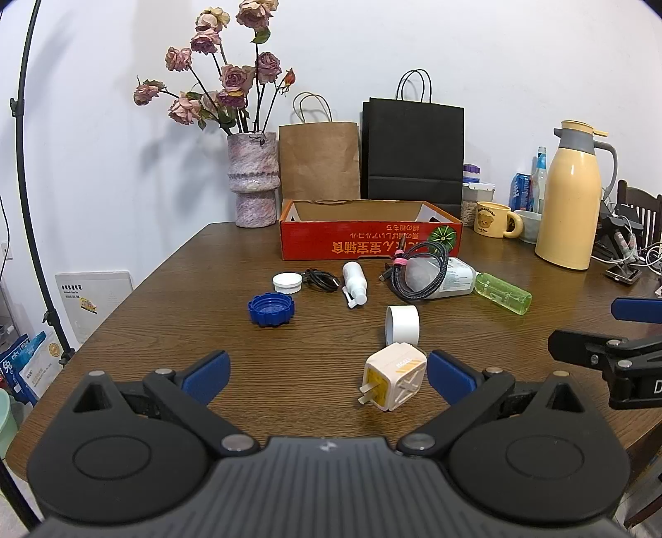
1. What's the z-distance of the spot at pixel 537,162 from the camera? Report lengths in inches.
31.2 in
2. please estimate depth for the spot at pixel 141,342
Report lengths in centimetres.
31.3 cm
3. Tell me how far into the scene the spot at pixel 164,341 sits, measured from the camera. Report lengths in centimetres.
31.7 cm
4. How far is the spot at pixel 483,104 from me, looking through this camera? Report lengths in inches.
29.7 in
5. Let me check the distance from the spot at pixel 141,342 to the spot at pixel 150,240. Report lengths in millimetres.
701 mm
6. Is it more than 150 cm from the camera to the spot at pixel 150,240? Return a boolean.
false
